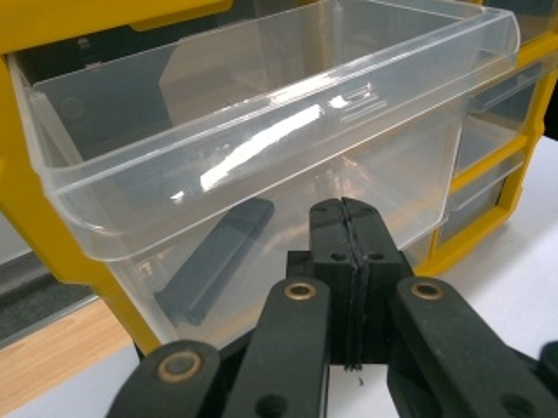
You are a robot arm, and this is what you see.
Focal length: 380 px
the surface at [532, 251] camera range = 39.4 centimetres.
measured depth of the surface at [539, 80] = 31.8 centimetres.
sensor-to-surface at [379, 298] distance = 8.2 centimetres.
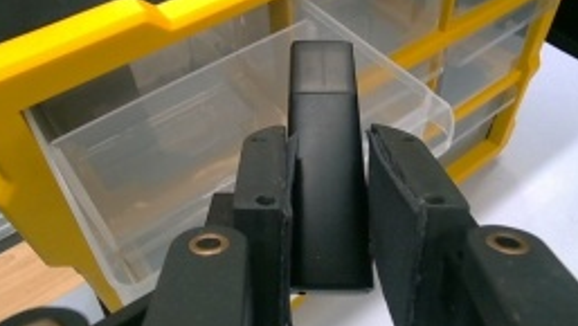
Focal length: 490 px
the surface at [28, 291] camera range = 46.5 centimetres.
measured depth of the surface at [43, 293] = 46.3 centimetres.
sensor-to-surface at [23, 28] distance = 16.5 centimetres.
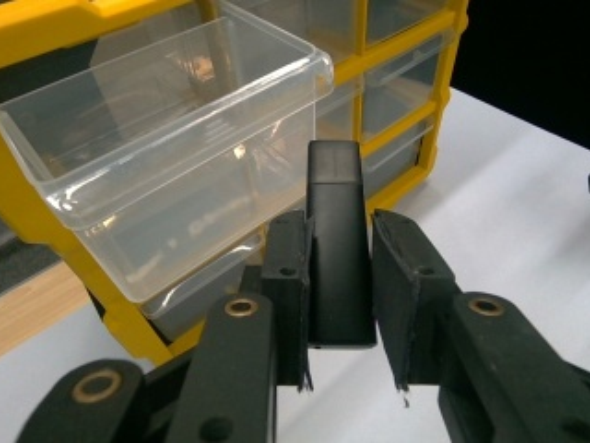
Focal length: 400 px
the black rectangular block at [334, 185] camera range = 9.7 centimetres.
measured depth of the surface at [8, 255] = 131.4 centimetres.
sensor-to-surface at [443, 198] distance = 50.1 centimetres.
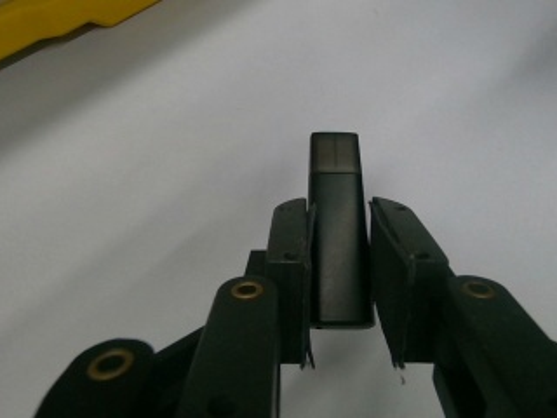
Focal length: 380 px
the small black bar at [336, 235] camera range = 9.0 centimetres.
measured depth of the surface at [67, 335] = 13.1 centimetres.
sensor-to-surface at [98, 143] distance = 16.8 centimetres.
